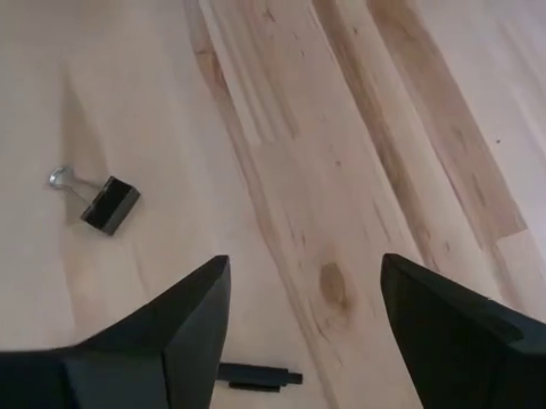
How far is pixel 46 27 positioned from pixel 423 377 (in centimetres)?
31.2

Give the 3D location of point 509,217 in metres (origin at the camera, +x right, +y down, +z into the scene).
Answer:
(0.171, 0.009, 0.264)

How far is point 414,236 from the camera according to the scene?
0.827ft

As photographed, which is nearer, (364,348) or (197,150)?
(364,348)

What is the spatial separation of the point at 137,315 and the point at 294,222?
0.595 ft

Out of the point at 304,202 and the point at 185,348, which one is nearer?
the point at 185,348

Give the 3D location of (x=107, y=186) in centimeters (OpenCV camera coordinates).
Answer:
(-10.1, -1.1, 22.6)

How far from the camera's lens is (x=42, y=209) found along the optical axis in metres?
0.229

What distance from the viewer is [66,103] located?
0.816ft

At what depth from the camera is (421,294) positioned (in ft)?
0.267

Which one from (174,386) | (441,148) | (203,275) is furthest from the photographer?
(441,148)

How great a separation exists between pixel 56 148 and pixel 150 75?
0.263ft

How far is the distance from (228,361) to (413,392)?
4.55 inches

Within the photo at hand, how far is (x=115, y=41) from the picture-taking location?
0.265 m

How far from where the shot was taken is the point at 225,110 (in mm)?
261

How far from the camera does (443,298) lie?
0.244 ft

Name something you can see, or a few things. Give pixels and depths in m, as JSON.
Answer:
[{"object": "binder clip", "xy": [100, 201], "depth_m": 0.223}, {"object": "black pen", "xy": [259, 375], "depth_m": 0.213}]

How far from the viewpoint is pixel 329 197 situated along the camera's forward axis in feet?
0.830
